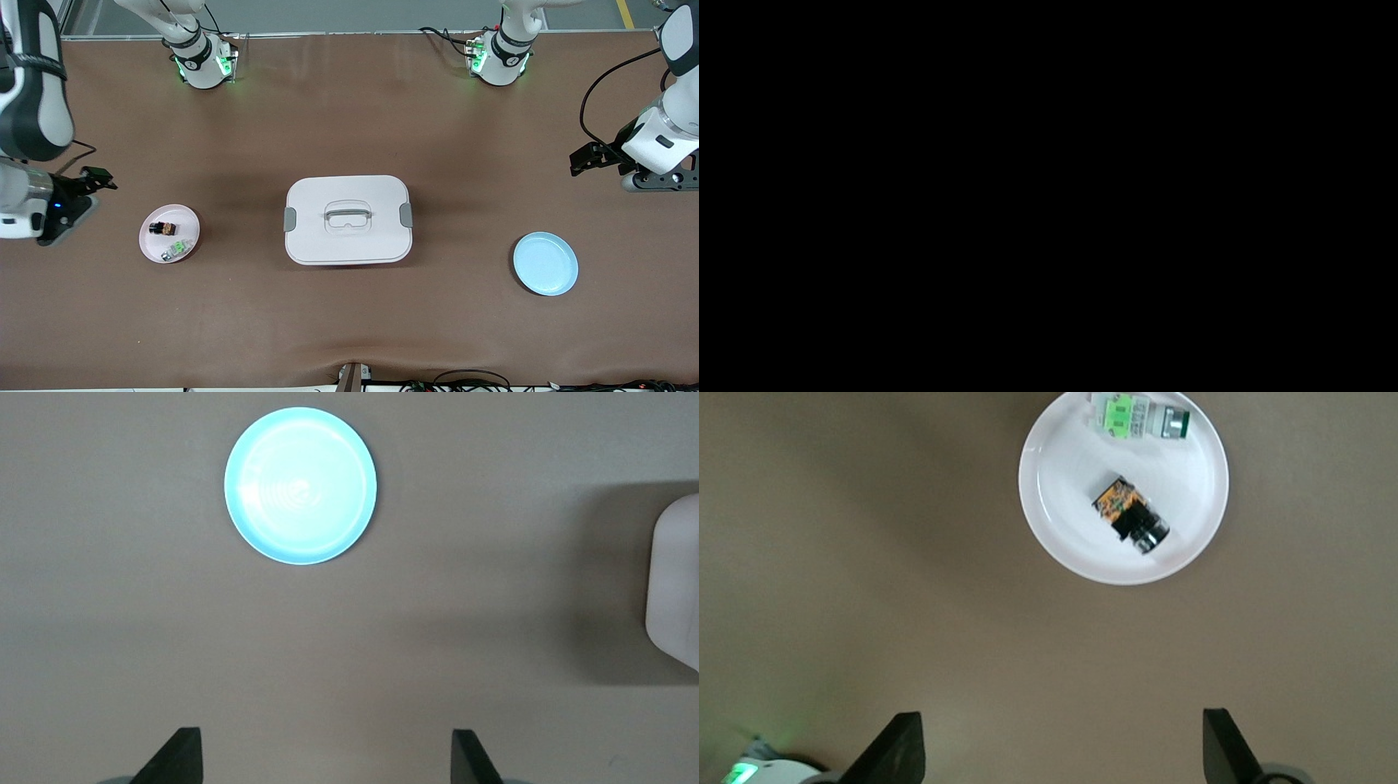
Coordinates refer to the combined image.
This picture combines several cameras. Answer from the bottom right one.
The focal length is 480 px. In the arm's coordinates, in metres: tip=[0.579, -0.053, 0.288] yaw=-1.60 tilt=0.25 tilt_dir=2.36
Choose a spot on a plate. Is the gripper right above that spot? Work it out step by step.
Plate: pixel (1065, 503)
Going straight down, the gripper lands at: (1129, 526)
Error right in the image ≈ -0.063 m
Error up in the image ≈ 0.014 m
Image right, in the arm's axes = (cos(yaw), sin(yaw)) = (cos(-1.60), sin(-1.60)) = (-0.029, -1.000)
Image up, in the arm's axes = (-sin(yaw), cos(yaw)) = (1.000, -0.029)
Move = error right × image right + error up × image up = -0.063 × (-0.029, -1.000) + 0.014 × (1.000, -0.029) = (0.016, 0.063) m
Goal = tip + move = (0.579, -0.053) + (0.016, 0.063) = (0.595, 0.010) m
Distance to move = √(0.016² + 0.063²) = 0.065 m
Lined up (within 0.02 m)? 0.065 ≥ 0.02, so no
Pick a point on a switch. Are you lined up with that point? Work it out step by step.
Switch: pixel (1129, 512)
Going straight down, the gripper lands at: (1129, 526)
Error right in the image ≈ 0.000 m
Error up in the image ≈ 0.012 m
Image right, in the arm's axes = (cos(yaw), sin(yaw)) = (cos(-1.60), sin(-1.60)) = (-0.029, -1.000)
Image up, in the arm's axes = (-sin(yaw), cos(yaw)) = (1.000, -0.029)
Move = error right × image right + error up × image up = 0.000 × (-0.029, -1.000) + 0.012 × (1.000, -0.029) = (0.012, 0.000) m
Goal = tip + move = (0.579, -0.053) + (0.012, 0.000) = (0.591, -0.053) m
Distance to move = √(0.012² + 0.000²) = 0.012 m
Lined up (within 0.02 m)? 0.012 < 0.02, so yes
